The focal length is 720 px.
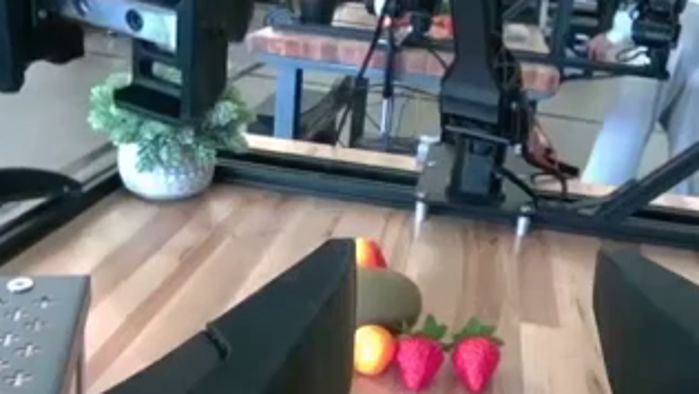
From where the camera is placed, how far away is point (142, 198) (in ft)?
2.49

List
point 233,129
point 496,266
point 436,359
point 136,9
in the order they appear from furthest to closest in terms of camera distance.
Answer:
point 233,129, point 496,266, point 436,359, point 136,9

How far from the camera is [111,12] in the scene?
8.50 inches

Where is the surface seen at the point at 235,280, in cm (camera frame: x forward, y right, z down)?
(61.2, -9.3, 6.8)

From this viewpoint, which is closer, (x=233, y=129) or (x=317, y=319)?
(x=317, y=319)

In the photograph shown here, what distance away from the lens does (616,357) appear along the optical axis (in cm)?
9.5

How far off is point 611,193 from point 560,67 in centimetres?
114.2

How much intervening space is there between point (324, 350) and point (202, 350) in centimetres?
1.6

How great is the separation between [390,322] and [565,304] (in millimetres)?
185

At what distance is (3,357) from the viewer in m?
0.25

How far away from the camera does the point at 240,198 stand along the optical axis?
30.93 inches

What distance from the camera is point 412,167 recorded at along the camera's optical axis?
88.5 cm

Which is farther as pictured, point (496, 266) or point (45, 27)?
point (496, 266)

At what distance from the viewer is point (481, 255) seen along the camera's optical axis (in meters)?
0.69

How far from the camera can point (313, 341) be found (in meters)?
0.08

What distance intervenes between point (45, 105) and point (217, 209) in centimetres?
383.9

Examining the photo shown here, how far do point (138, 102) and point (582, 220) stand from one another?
0.61 metres

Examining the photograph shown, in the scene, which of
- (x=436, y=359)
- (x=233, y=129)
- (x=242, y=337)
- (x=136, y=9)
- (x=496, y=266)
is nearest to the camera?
(x=242, y=337)

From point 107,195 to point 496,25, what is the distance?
425 mm

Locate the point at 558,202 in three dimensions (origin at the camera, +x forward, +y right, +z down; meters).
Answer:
(0.780, 0.233, 0.006)

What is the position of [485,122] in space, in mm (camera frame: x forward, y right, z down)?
(724, 140, -76)

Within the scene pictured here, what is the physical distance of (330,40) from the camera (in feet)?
6.18
